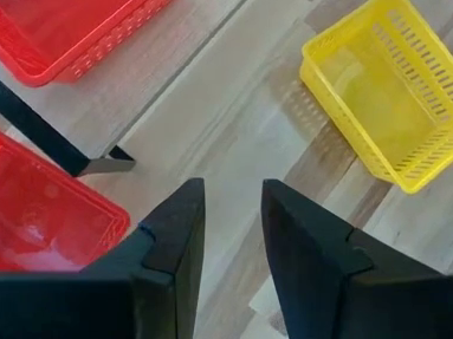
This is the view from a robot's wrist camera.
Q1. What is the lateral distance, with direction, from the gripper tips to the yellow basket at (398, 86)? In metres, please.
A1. 0.186 to the right

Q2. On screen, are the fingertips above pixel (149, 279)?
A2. yes

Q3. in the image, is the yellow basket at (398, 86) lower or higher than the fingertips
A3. higher

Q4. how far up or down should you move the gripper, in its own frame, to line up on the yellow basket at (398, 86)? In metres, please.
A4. 0.035 down

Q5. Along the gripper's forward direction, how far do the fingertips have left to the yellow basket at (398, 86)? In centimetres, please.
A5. 28.6

